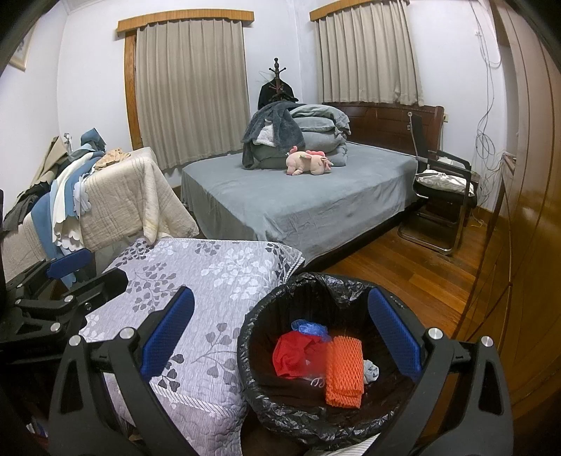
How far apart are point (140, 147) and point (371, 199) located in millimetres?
2540

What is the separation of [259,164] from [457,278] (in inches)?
66.59

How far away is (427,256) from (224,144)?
2.633 meters

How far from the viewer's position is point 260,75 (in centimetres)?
250.6

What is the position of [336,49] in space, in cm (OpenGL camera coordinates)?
(73.2, 241.2, -205.6)

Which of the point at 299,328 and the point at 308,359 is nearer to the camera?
the point at 308,359

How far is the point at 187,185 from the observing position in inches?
76.25

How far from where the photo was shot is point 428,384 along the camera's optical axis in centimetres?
4.5

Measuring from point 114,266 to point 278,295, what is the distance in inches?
23.23

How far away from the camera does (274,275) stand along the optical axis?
54.1 centimetres

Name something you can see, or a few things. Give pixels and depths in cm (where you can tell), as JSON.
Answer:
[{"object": "black bag", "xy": [252, 351], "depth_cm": 31.4}, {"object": "orange foam net", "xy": [345, 372]}, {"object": "grey leaf-print quilt", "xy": [210, 281], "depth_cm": 50.8}, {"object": "blue plastic scrap", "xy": [310, 328], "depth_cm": 45.3}, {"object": "small grey-white scrap", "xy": [372, 372], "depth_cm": 33.8}]

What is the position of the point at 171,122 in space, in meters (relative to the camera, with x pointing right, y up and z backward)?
(-1.334, 1.295, -2.129)

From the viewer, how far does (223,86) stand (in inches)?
89.51

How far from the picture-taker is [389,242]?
141.5cm

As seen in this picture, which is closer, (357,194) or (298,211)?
(298,211)

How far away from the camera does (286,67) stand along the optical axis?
2.608m

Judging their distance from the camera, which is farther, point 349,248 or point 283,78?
point 283,78

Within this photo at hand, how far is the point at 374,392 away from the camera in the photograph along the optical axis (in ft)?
1.011
